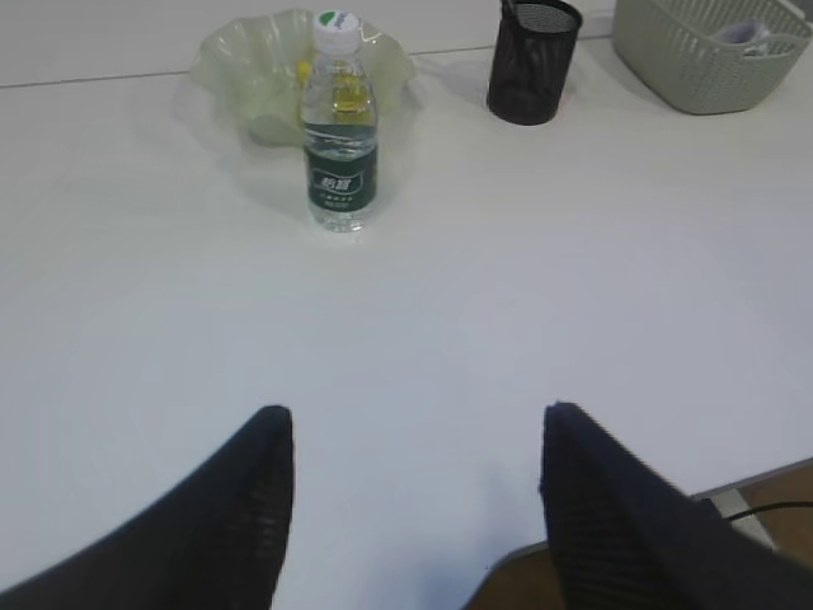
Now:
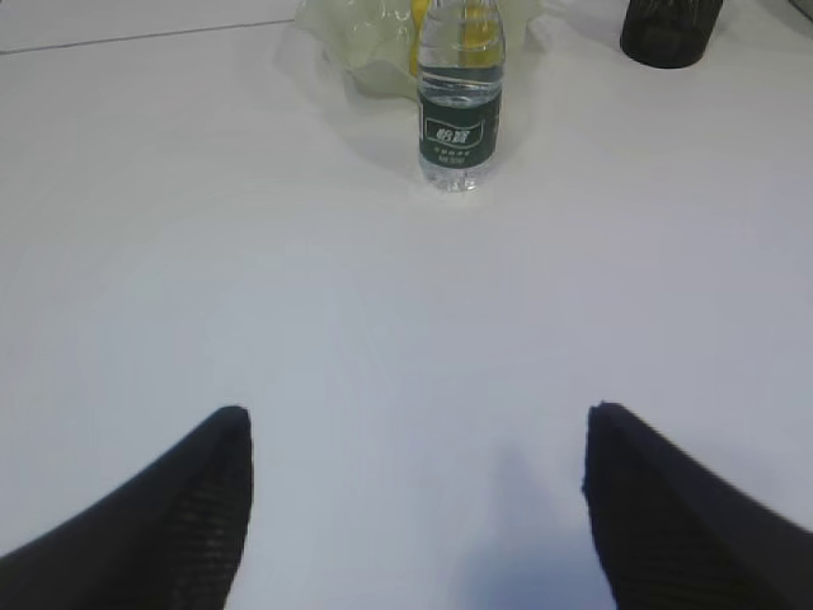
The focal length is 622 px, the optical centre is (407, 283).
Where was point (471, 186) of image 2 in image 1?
[357, 227]
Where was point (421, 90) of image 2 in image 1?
[306, 144]
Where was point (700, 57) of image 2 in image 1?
[554, 115]
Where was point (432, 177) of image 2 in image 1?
[321, 219]
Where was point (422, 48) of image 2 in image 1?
[305, 108]
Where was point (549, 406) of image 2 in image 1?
[422, 419]
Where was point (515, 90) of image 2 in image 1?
[395, 142]
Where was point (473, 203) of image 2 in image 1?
[359, 242]
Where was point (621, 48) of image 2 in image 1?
[488, 107]
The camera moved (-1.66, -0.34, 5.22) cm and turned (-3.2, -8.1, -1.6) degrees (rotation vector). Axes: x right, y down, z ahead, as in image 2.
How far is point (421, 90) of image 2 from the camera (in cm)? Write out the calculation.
In image 1: (306, 144)
Lens distortion: small
With the camera's turn undone = (306, 144) rotated by (3.2, 8.1, 1.6) degrees = (398, 107)
Disparity in x = 398 - 421 = -23 px
Pixels from centre = 398 - 407 = -9 px
Depth = (focal length * move right - pixels from centre * move ahead) / disparity = (622 * (-1.66) - (-9) * 5.22) / (-23) = (-1032.52 - (-46.98)) / (-23) = -985.54 / (-23) = 42.8 cm
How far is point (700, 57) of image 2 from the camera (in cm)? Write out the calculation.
In image 1: (554, 115)
Lens distortion: small
With the camera's turn undone = (554, 115) rotated by (3.2, 8.1, 1.6) degrees = (660, 74)
Disparity in x = 660 - 700 = -40 px
Pixels from centre = 660 - 407 = 253 px
Depth = (focal length * move right - pixels from centre * move ahead) / disparity = (622 * (-1.66) - 253 * 5.22) / (-40) = (-1032.52 - 1320.66) / (-40) = -2353.18 / (-40) = 58.8 cm
